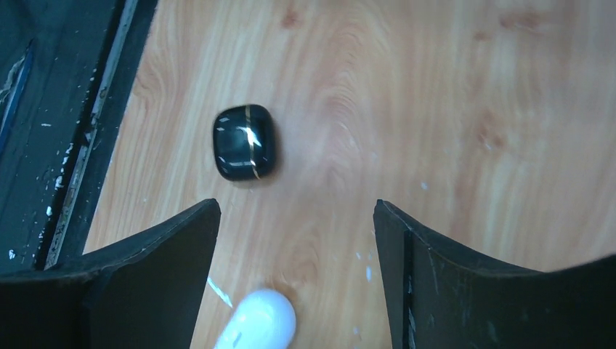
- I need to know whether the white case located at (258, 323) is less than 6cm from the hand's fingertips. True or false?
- False.
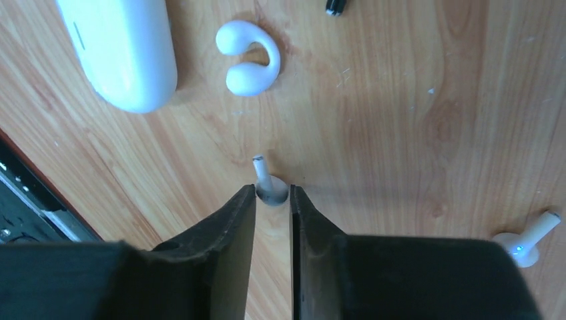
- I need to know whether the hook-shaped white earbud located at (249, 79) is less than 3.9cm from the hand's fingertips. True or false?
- False.
